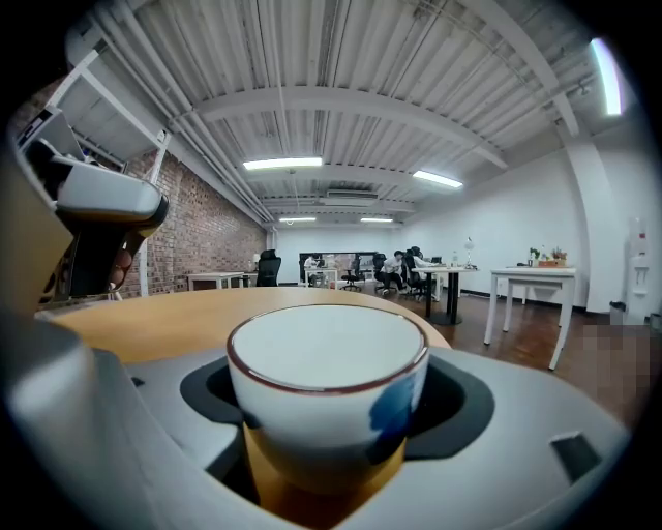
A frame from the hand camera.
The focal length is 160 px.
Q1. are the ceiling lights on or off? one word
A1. On

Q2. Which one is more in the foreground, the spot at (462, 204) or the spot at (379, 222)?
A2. the spot at (462, 204)

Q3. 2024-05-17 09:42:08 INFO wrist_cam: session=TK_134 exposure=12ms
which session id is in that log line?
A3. Session TK_134

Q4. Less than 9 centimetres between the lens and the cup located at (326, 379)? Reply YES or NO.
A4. YES

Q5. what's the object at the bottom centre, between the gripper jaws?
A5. It's a white cup with a brown rim and a blue pattern.

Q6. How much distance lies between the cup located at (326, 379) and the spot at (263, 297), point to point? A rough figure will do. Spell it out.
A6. sixty centimetres

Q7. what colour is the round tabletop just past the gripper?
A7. It's a light yellowish-brown wood colour.

